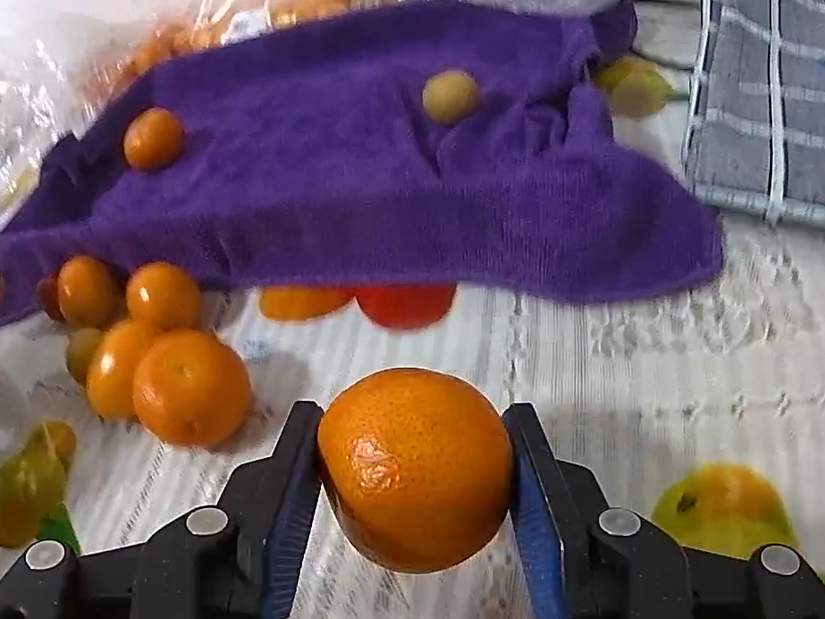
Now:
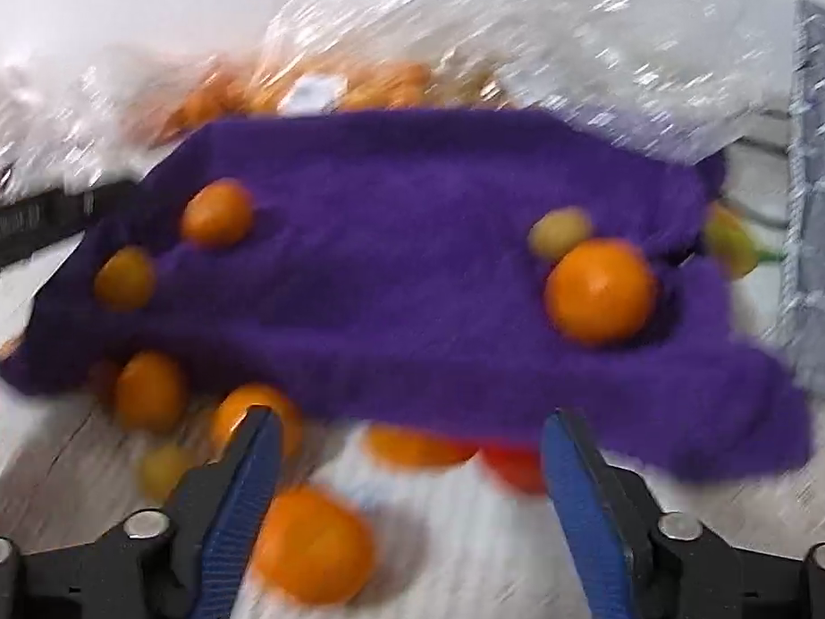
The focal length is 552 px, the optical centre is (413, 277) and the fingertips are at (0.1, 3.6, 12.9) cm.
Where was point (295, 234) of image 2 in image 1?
[220, 144]
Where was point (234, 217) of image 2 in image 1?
[165, 139]
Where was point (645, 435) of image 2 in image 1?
[517, 251]
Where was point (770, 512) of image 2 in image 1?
[671, 329]
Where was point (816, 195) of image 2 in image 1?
[721, 27]
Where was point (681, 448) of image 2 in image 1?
[557, 265]
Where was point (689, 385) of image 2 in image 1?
[555, 187]
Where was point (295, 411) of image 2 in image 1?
[198, 283]
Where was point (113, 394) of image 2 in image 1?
[56, 303]
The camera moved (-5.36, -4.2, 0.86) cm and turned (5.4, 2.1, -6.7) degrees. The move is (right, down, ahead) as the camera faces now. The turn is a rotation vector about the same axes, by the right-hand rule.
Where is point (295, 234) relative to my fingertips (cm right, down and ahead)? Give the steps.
Same point in image 1: (220, 144)
Lens distortion: too large to triangulate
Depth ≈ 31.5 cm
Right of the camera ≈ -6.9 cm
Down from the camera ≈ -2.5 cm
Offset = (right, down, depth) - fingertips = (-6.9, -2.5, 31.5) - (0.1, 3.6, 12.9) = (-7.0, -6.1, 18.6) cm
Would closing now pinch that exact spot? no
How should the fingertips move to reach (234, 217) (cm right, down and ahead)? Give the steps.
Same point in image 1: (165, 139)
Lens distortion: too large to triangulate
Depth ≈ 30.3 cm
Right of the camera ≈ -10.2 cm
Down from the camera ≈ -3.4 cm
Offset = (right, down, depth) - fingertips = (-10.2, -3.4, 30.3) - (0.1, 3.6, 12.9) = (-10.3, -7.0, 17.4) cm
Would closing now pinch that exact spot? no
